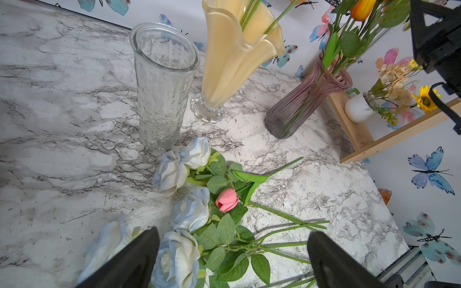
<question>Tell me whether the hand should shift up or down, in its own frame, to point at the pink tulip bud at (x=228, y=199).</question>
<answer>Down</answer>
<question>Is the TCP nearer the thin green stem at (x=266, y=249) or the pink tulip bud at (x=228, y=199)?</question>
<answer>The pink tulip bud</answer>
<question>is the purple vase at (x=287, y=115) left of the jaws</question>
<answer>No</answer>
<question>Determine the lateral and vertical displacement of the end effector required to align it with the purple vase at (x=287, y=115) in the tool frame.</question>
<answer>Right: 14.0 centimeters, down: 3.2 centimeters</answer>
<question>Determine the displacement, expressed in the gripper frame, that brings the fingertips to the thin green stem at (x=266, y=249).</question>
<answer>Right: 6.8 centimeters, down: 23.2 centimeters, forward: 14.1 centimeters</answer>
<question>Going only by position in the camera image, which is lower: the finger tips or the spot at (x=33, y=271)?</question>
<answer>The spot at (x=33, y=271)</answer>
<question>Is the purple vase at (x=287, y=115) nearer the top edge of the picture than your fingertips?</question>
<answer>Yes</answer>
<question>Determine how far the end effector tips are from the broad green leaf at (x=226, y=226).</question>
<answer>18.6 centimeters</answer>
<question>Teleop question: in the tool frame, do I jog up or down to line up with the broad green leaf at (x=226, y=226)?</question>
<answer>Down</answer>
